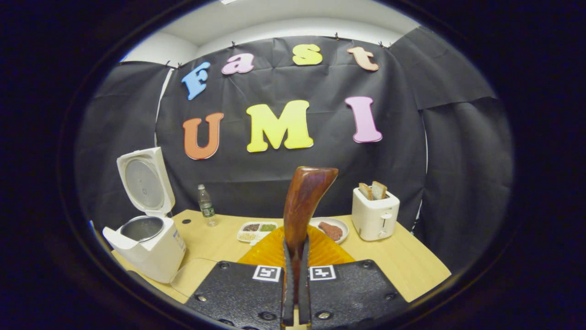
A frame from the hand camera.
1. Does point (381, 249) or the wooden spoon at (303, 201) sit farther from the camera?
point (381, 249)
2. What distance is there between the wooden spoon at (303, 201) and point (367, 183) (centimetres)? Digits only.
76.2
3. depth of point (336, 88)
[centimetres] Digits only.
72.0
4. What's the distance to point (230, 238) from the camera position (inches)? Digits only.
18.9
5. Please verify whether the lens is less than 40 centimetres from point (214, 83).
No.
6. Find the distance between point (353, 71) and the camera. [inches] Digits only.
27.2
